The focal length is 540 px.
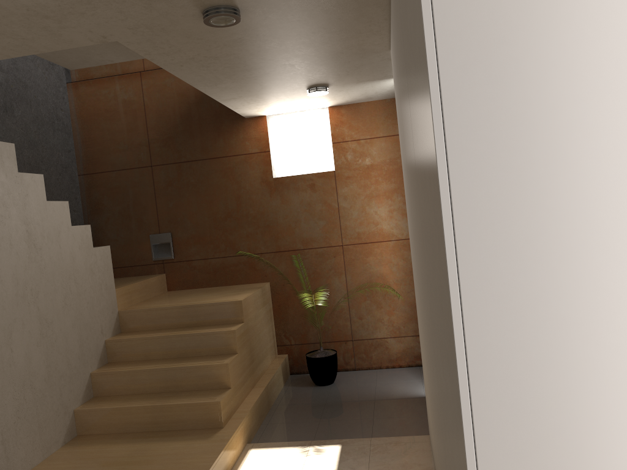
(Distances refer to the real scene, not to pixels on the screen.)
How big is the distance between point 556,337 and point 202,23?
2230mm

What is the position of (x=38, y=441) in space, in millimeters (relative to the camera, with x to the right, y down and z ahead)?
(-1694, 1274, 3349)

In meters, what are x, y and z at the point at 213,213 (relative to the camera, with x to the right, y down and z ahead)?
(-0.98, -0.21, 5.32)

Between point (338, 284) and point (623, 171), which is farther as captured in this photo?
point (338, 284)

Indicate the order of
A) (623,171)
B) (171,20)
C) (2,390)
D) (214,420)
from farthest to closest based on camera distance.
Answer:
(214,420)
(2,390)
(171,20)
(623,171)

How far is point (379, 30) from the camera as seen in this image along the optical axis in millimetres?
3032

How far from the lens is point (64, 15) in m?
2.37

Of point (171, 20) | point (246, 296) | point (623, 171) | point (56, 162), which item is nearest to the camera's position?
point (623, 171)

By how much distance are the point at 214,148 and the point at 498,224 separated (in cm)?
447

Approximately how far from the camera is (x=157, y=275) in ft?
17.6

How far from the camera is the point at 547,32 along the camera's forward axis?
1.06 meters

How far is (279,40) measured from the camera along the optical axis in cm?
301

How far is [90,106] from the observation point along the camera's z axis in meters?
5.44

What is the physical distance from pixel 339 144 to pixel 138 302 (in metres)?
2.33

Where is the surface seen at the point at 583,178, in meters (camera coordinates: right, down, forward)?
(0.53, -0.11, 1.07)

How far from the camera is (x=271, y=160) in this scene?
17.2 ft

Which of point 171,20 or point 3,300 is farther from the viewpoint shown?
point 3,300

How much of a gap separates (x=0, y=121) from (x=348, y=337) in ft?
11.7

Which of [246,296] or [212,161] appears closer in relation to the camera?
[246,296]

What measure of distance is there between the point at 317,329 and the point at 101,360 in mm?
1992

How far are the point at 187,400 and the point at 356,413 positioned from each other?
1296 millimetres

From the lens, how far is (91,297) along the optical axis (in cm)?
408

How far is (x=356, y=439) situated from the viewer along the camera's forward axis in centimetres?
361
